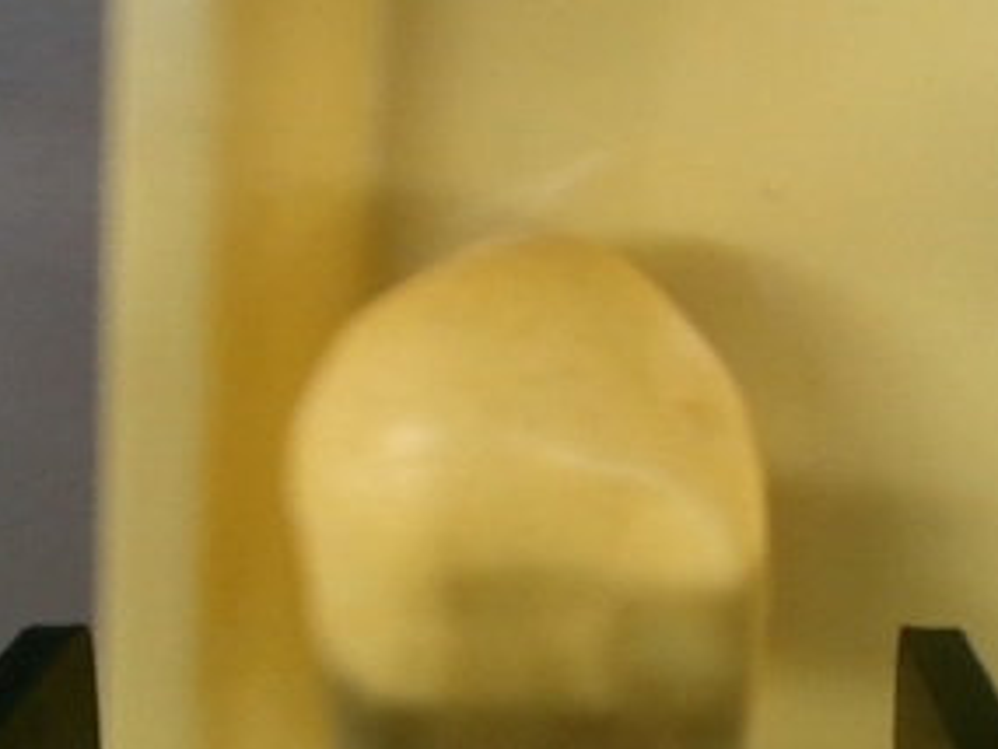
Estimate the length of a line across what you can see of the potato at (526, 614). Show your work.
Actual size ≈ 6.1 cm
Endpoints: (317, 650), (770, 573)
Size in pixels = sqrt((770 - 317)^2 + (650 - 573)^2) = 459 px
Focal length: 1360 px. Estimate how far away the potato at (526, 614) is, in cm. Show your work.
Depth = focal length * actual size / size in pixels = 1360 * 6.1 / 459 = 18.1 cm
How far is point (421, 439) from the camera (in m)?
0.163
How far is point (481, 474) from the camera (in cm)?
16.2
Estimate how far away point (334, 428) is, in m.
0.173
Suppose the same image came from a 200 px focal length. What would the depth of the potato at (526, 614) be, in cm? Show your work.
Depth = focal length * actual size / size in pixels = 200 * 6.1 / 459 = 2.7 cm
